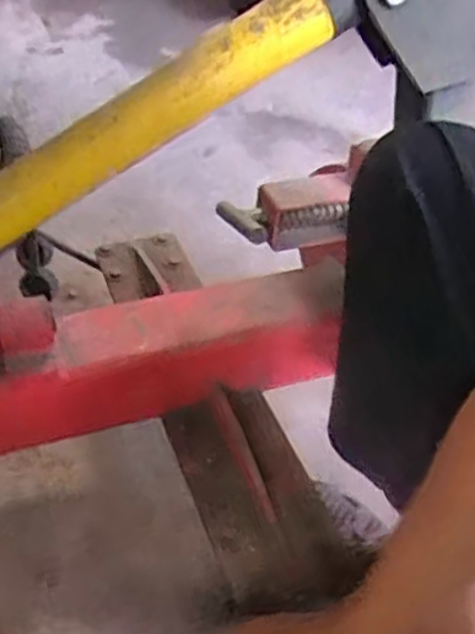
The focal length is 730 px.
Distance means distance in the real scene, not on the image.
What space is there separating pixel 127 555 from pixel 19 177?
41.0 cm

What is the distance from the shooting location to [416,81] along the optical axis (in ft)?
2.123

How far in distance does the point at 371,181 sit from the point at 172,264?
1.463ft

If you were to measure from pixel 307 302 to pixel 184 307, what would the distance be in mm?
131

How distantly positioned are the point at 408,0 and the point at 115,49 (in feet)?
4.555

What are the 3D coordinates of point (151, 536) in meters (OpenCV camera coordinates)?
(-0.095, 0.241, 0.793)

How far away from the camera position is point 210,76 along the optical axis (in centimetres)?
59.3

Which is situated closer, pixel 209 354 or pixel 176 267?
pixel 209 354

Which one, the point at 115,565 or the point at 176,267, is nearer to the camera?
the point at 115,565

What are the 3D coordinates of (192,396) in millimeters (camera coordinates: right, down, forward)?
(-48, 83, 759)

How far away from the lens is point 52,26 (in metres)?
1.900

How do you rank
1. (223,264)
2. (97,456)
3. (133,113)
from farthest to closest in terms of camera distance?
(223,264) → (97,456) → (133,113)

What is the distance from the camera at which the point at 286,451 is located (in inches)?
29.43

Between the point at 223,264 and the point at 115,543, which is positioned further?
the point at 223,264

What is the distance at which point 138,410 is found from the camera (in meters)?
0.747

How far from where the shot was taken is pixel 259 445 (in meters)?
0.745

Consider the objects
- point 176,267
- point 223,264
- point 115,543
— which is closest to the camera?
point 115,543

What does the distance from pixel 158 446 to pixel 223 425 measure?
160 mm

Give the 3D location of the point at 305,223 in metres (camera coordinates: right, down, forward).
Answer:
(0.066, -0.092, 0.722)

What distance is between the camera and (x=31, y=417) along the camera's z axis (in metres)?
0.700

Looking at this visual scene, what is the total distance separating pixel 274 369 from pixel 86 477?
264mm

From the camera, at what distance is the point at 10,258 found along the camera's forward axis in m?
0.759

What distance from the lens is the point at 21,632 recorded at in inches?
27.17
